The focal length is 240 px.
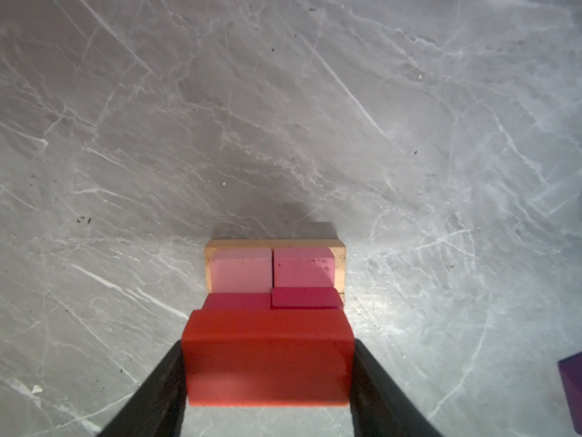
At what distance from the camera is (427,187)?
0.473ft

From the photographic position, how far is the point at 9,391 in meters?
0.15

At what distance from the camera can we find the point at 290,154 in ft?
0.44

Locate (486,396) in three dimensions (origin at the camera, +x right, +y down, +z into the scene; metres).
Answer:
(0.127, 0.109, 0.176)

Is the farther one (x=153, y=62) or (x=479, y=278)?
(x=479, y=278)

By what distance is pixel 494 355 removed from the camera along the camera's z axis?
17.0 cm

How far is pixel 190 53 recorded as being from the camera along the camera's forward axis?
0.393 feet

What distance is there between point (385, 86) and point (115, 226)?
0.17 meters

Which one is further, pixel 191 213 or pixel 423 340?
pixel 423 340

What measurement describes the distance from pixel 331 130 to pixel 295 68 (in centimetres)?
3.5

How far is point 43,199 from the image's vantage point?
5.00 inches

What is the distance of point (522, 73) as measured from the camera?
0.14 m

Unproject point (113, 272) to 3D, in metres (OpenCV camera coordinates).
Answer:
(-0.108, 0.031, 0.139)

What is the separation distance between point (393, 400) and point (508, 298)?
140mm

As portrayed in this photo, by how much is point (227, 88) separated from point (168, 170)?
0.05 metres

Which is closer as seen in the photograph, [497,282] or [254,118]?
[254,118]

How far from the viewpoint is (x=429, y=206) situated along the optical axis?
147 millimetres
